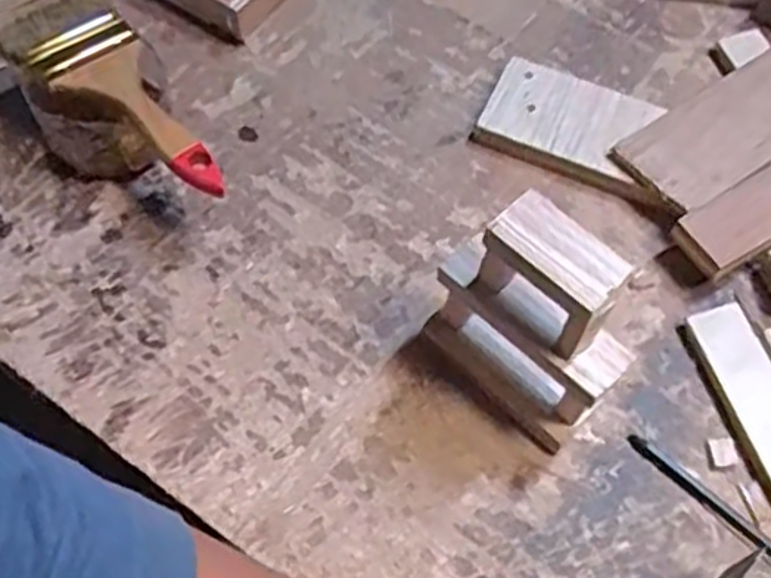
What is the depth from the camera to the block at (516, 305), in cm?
48.6
